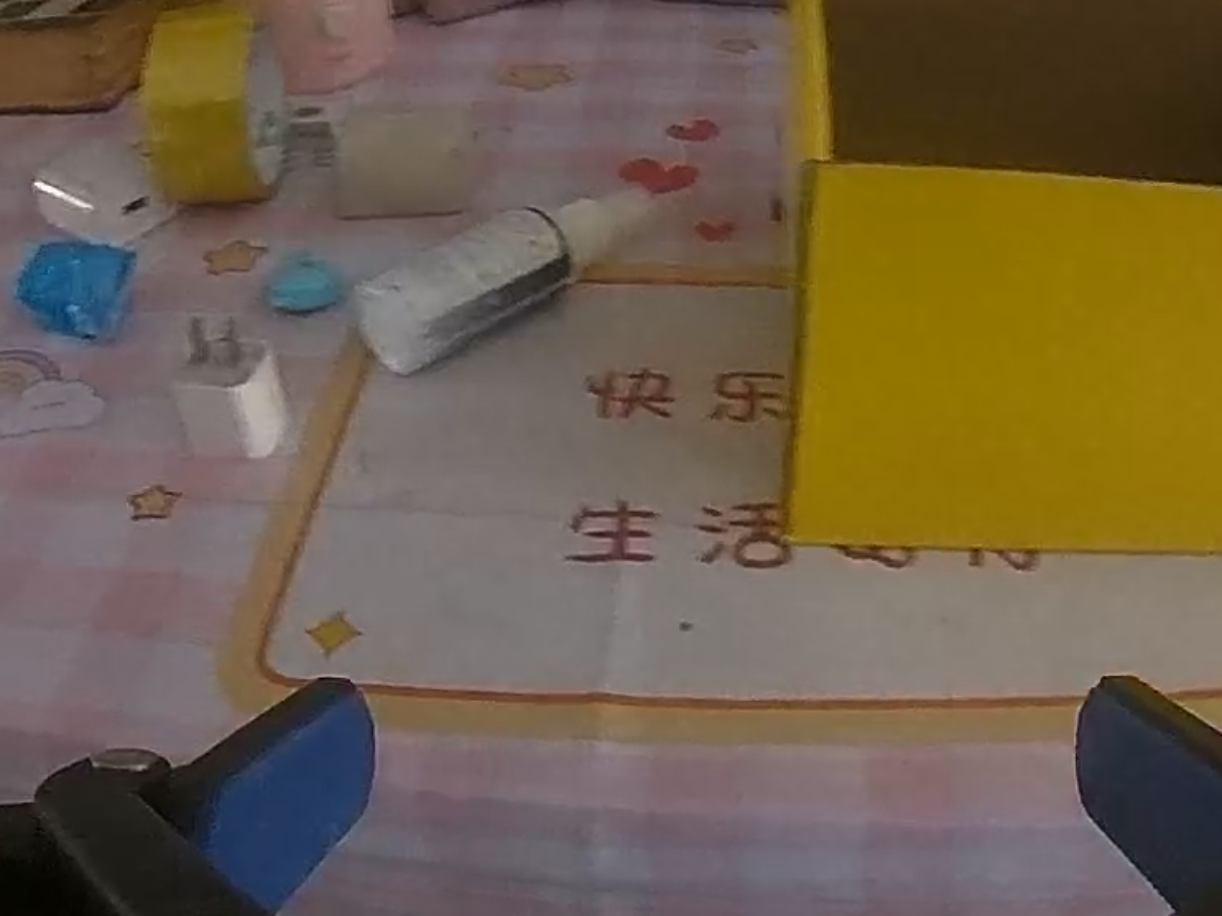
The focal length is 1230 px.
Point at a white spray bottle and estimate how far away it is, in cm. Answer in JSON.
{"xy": [497, 278], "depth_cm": 40.2}
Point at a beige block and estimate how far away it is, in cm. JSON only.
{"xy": [407, 163], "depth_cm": 47.3}
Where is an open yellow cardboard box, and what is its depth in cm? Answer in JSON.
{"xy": [1188, 360], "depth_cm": 29.6}
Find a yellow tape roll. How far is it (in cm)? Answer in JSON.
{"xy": [204, 106], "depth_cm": 44.1}
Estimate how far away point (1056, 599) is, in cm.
32.7
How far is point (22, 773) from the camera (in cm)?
28.4
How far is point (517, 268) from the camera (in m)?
0.407
